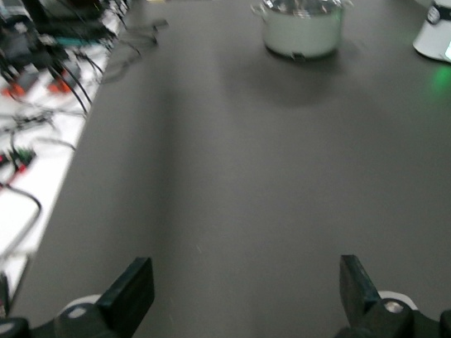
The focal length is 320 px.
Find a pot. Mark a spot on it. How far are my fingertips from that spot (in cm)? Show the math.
Where the fingertips would meet: pixel (247, 276), depth ≈ 16.4 cm
Pot: pixel (302, 14), depth ≈ 85.3 cm
Forward = object depth - fingertip depth = 85.3 - 16.4 = 68.9 cm
Right of the fingertips ≈ 10.4 cm
Down from the fingertips ≈ -43.7 cm
Total distance = √(forward² + right² + down²) = √(68.9² + 10.4² + (-43.7)²) = 82.2 cm
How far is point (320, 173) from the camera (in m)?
0.611
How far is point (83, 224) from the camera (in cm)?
52.9
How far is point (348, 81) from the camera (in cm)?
85.9
